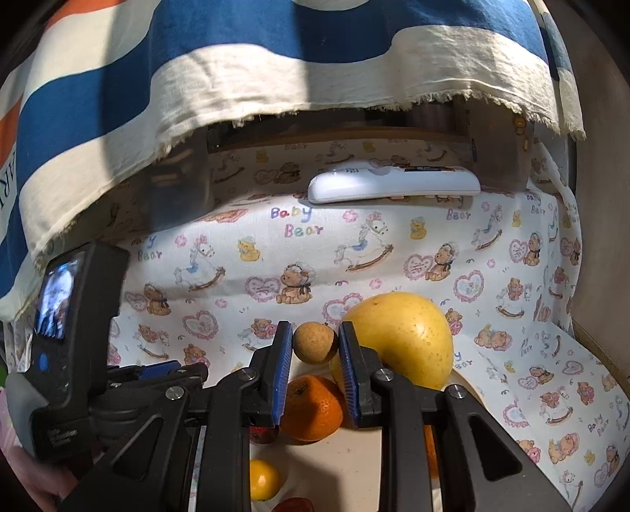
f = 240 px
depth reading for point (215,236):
0.171m
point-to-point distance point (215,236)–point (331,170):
0.150m
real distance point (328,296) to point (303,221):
0.066m
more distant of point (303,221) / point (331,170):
Point (331,170)
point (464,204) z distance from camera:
0.175m
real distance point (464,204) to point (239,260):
0.192m
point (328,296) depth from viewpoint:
0.200m
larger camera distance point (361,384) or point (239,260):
Point (239,260)
